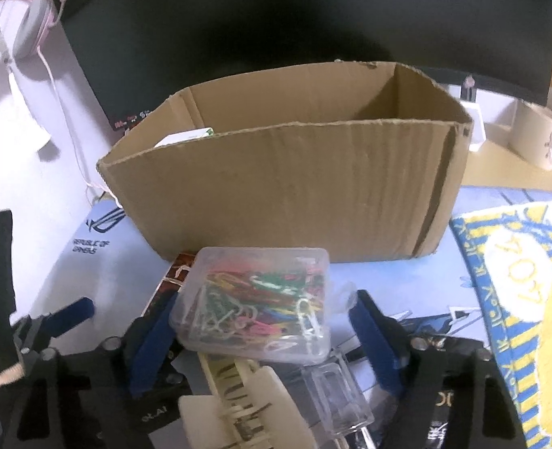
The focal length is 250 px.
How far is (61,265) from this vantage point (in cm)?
22.6

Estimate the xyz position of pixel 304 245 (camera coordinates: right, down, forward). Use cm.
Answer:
(1.8, 1.3, 15.6)

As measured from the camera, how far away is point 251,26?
6.86 inches

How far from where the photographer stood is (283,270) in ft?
0.36

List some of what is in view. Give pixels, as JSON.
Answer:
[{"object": "yellow-blue cloth", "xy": [528, 301]}, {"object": "small clear box", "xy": [339, 398]}]

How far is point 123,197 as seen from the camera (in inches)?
5.59

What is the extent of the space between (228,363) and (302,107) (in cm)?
23.1

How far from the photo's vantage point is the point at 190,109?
239 millimetres

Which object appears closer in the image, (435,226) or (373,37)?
(435,226)

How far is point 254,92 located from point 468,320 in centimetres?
26.6

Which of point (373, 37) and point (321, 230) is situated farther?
point (373, 37)

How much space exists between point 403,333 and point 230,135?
0.342ft

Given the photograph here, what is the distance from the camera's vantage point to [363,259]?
0.540 feet

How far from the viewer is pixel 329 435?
0.09m

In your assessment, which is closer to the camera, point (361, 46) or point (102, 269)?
point (361, 46)

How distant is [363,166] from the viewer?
107 mm

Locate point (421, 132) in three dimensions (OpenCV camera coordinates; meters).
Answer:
(0.063, -0.039, 0.089)

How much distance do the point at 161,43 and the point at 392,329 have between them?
0.29 m
